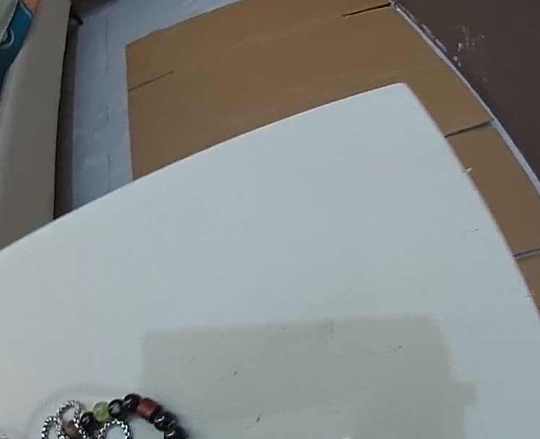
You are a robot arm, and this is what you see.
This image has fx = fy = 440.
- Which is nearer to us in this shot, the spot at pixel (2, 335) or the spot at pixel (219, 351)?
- the spot at pixel (219, 351)
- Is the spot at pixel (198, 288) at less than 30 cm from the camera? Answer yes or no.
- yes
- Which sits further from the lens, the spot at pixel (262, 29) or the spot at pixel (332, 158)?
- the spot at pixel (262, 29)
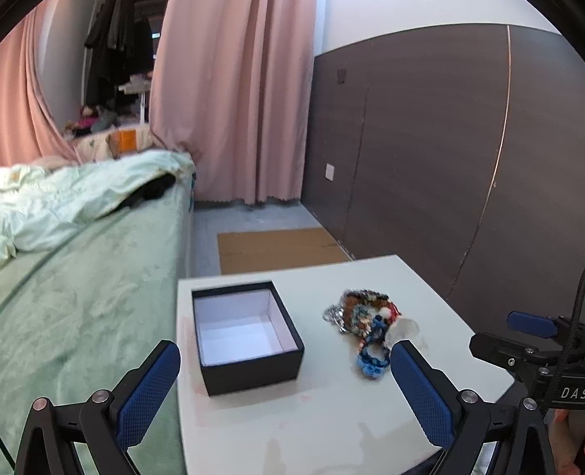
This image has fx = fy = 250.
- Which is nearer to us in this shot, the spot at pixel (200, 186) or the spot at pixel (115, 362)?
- the spot at pixel (115, 362)
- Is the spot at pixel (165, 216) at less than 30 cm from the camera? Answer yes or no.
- no
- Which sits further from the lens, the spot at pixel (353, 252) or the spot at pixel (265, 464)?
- the spot at pixel (353, 252)
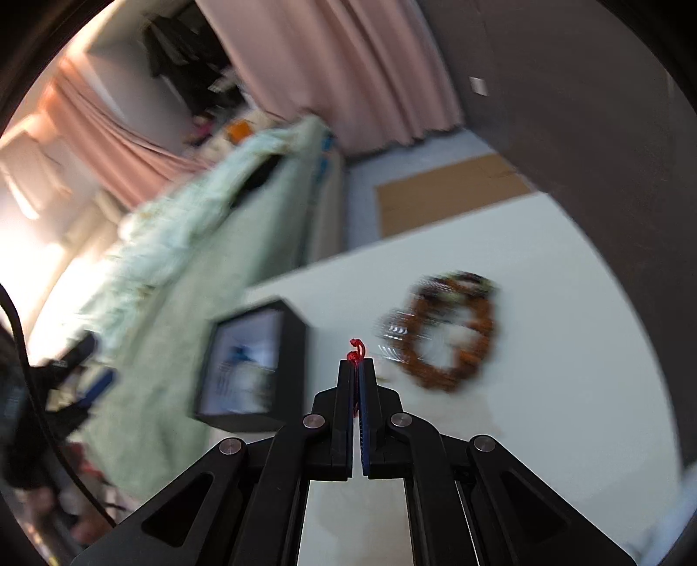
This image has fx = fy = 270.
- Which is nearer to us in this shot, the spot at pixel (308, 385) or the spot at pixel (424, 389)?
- the spot at pixel (424, 389)
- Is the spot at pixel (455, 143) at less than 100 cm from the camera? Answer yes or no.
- no
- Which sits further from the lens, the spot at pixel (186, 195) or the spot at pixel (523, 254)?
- the spot at pixel (186, 195)
